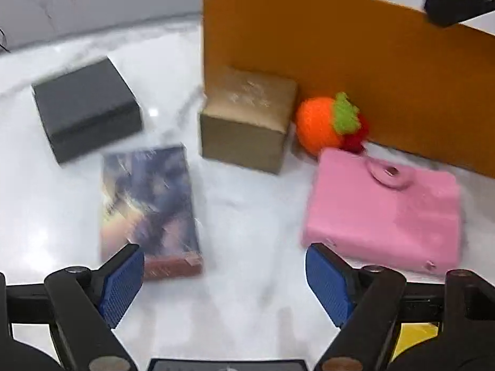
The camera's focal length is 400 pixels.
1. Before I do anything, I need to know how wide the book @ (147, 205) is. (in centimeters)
5.4 cm.
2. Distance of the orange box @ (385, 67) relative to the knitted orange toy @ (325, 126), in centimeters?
5.9 cm.
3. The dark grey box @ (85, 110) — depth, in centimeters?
27.2 cm.
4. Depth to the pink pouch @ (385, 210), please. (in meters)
0.230 m.
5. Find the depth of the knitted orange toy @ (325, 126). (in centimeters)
26.0 cm.
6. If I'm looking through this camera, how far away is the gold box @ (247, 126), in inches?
9.9 in.
